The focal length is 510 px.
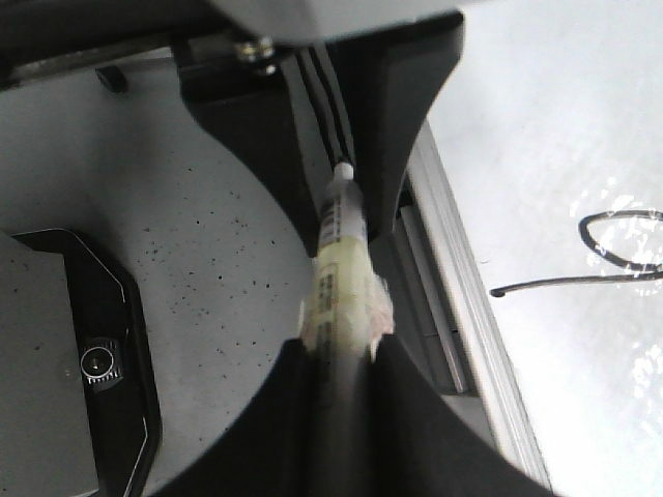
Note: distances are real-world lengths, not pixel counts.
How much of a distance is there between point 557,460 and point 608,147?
0.152 metres

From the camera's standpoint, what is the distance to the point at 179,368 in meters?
0.991

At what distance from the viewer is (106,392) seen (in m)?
0.820

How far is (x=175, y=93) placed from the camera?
1145mm

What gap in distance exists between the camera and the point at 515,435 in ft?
0.849

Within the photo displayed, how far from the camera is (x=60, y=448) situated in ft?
2.227

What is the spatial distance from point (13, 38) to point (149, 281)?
97.8 centimetres

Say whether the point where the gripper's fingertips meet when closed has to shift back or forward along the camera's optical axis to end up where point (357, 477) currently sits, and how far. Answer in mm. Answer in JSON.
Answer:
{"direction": "back", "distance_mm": 30}

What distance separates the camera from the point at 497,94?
26.9cm

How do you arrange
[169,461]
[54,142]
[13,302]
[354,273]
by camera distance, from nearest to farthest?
[354,273] < [13,302] < [169,461] < [54,142]

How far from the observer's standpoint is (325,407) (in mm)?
97

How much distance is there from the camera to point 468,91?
27.7cm

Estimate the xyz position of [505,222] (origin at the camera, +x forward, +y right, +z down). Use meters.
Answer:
(0.266, 0.088, -0.008)

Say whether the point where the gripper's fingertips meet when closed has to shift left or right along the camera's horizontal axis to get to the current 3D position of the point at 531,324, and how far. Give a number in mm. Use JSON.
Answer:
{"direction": "right", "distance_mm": 99}

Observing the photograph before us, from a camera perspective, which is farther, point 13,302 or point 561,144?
point 13,302

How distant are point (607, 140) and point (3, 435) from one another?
656 mm

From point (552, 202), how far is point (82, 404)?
75.9cm

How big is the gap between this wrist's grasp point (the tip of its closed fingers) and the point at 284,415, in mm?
36

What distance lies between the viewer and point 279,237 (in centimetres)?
110.9

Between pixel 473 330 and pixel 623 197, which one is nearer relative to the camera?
pixel 623 197

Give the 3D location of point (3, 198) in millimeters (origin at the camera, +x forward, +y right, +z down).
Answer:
(993, -644, -76)

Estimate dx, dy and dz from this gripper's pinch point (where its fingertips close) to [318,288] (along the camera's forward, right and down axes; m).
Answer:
(0.013, -0.005, -0.019)

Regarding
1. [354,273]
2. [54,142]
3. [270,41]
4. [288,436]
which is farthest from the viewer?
[54,142]

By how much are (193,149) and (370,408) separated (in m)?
1.099

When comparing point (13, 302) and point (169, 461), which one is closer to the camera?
point (13, 302)

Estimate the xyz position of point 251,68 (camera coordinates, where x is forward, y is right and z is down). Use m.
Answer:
(0.106, -0.018, -0.035)

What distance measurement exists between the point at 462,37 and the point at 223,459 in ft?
0.319
